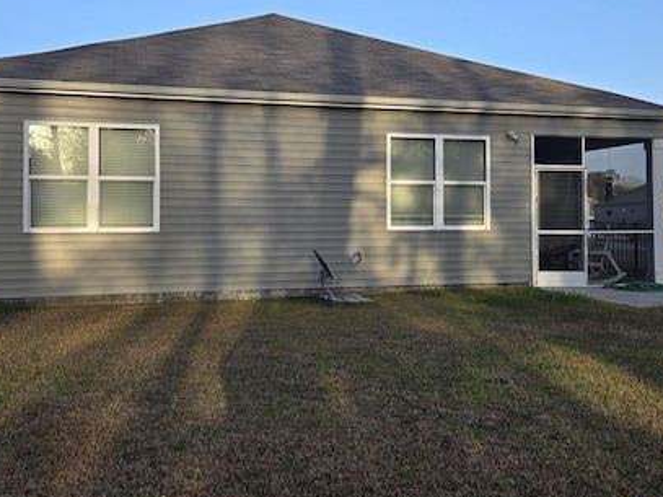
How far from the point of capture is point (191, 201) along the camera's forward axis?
28.0ft

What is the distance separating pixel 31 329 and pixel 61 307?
1563 millimetres

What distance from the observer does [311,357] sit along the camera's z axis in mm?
5375

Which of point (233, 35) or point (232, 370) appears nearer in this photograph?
point (232, 370)

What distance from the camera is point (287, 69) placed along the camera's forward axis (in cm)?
963

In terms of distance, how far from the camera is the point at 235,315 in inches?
295

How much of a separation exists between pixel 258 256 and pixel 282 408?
16.3 ft

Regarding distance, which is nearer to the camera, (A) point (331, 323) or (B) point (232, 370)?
(B) point (232, 370)

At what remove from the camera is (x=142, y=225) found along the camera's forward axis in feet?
27.4

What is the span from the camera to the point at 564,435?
3.57 meters

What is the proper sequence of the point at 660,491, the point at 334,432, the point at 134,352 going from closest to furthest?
the point at 660,491 → the point at 334,432 → the point at 134,352

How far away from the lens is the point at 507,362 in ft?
17.1

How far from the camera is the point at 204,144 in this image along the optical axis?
8.51 meters

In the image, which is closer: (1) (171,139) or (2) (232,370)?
(2) (232,370)

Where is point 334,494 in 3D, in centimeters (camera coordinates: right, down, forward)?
(1, 114, 281)

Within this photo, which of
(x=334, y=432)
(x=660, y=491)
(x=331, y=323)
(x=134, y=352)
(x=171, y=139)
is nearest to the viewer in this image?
(x=660, y=491)

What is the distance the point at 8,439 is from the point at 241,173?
18.8 feet

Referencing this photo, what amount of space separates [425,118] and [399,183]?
114 centimetres

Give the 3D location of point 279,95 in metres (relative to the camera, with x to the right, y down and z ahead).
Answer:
(-0.77, -2.27, 8.51)

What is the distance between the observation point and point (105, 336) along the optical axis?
6.26 meters

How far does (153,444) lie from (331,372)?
6.00 ft

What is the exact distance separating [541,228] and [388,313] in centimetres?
384

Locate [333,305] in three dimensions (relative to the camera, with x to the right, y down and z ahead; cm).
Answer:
(2, 78, 823)
